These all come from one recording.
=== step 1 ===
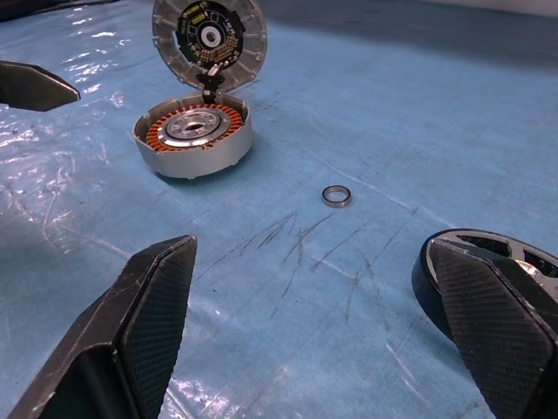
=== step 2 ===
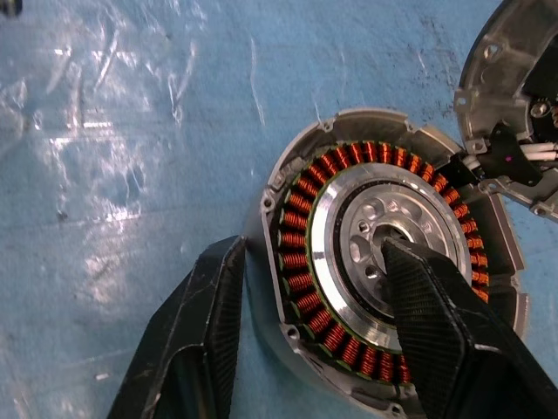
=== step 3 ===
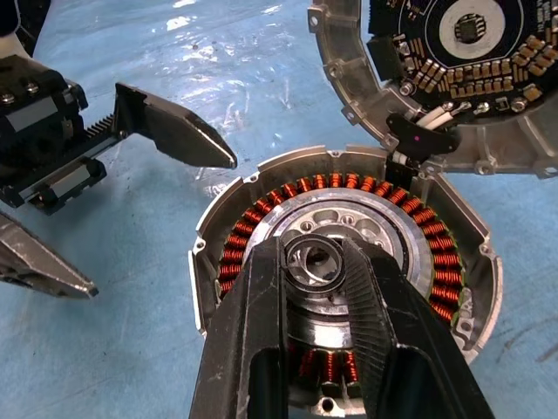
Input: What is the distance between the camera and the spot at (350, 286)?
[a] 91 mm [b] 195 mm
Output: [a]
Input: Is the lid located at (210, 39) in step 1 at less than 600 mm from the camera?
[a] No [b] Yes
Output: [b]
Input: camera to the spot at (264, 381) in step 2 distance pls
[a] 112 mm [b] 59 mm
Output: [a]
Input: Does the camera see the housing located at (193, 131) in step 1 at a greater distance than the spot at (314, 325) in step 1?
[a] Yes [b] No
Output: [a]
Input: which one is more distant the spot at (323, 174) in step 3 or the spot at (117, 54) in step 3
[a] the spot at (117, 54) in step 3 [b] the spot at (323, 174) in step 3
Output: [a]
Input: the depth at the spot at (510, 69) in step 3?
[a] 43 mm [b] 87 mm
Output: [b]
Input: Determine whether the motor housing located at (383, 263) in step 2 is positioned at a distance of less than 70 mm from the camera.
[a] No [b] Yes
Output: [a]
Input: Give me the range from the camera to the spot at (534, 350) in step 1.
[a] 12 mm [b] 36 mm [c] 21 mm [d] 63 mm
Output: [d]
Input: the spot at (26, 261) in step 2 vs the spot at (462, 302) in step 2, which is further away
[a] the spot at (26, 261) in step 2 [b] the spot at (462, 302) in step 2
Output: [a]
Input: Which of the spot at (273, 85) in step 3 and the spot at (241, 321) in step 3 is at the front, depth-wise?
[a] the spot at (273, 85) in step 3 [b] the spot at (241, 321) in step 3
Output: [b]
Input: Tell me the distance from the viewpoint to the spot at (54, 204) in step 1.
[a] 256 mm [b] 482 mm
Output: [a]
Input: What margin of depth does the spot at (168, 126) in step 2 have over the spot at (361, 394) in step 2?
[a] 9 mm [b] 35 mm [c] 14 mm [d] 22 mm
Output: [b]
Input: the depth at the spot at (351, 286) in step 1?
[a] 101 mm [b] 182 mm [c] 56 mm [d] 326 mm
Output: [b]
